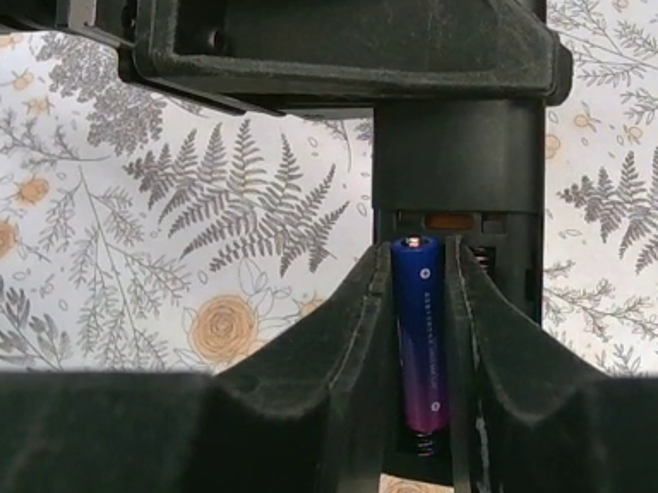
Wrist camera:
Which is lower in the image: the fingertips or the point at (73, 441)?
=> The point at (73, 441).
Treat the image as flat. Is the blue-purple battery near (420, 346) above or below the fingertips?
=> Below.
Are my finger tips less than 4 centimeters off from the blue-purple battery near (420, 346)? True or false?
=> True.
